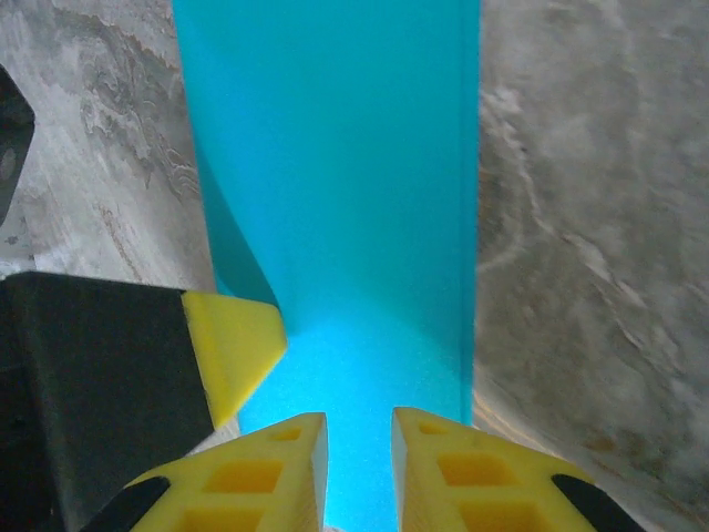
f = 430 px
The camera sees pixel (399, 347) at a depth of 114 mm.
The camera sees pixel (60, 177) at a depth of 348 mm.
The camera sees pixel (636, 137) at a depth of 69 mm.
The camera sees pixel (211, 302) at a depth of 111 mm.
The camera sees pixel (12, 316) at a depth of 91 mm.
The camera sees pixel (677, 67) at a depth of 63 mm.
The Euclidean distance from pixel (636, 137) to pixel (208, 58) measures 120 mm.
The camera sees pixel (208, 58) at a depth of 133 mm.
